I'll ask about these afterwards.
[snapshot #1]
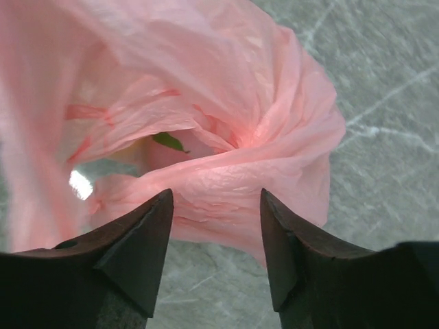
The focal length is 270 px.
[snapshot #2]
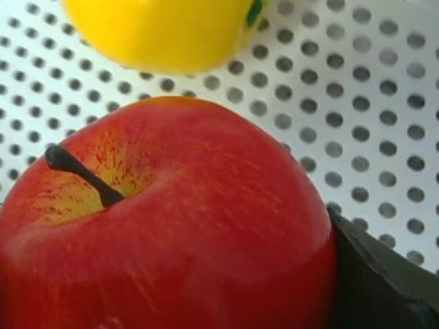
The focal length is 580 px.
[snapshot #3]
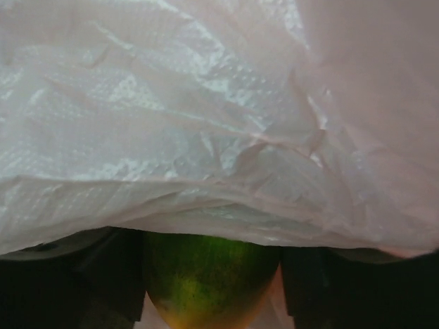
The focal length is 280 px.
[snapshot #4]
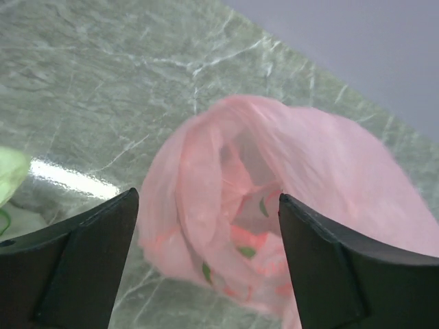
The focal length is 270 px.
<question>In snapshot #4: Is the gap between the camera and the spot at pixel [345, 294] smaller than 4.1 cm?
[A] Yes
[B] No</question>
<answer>B</answer>
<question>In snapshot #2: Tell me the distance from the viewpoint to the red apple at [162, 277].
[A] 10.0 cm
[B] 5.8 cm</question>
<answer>A</answer>
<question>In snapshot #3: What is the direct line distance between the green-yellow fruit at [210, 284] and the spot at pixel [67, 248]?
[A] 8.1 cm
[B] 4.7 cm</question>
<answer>B</answer>
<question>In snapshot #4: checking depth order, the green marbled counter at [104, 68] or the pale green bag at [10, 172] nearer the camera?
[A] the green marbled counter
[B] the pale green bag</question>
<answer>B</answer>
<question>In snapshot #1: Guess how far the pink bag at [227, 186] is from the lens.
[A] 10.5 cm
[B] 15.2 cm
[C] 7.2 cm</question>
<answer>B</answer>
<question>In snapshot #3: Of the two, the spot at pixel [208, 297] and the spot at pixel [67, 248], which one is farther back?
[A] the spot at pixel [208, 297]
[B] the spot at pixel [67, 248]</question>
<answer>A</answer>
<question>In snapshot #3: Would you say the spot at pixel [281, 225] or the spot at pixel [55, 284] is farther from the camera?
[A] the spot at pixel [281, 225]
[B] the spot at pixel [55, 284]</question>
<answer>A</answer>
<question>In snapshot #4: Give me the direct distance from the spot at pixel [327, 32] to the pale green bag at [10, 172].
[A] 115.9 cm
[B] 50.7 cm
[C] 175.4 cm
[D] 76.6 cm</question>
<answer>B</answer>
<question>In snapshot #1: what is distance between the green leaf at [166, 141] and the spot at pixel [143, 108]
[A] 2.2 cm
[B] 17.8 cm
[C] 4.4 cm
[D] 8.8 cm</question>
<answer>D</answer>
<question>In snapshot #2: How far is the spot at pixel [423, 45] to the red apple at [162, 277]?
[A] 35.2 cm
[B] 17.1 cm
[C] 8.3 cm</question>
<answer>B</answer>
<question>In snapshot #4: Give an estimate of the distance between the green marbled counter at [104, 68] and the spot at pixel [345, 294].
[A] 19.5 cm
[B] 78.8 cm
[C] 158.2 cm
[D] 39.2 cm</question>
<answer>D</answer>
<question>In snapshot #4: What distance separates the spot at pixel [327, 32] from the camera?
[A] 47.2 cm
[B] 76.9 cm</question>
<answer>A</answer>
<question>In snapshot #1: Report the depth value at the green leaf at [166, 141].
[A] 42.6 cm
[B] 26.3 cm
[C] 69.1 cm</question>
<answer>B</answer>
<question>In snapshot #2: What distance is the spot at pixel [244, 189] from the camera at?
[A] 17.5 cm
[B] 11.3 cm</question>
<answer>B</answer>
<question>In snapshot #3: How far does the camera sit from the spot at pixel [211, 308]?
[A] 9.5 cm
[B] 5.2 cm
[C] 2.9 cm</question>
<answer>A</answer>
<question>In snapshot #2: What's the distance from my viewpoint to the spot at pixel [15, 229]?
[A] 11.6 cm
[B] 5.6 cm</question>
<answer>A</answer>
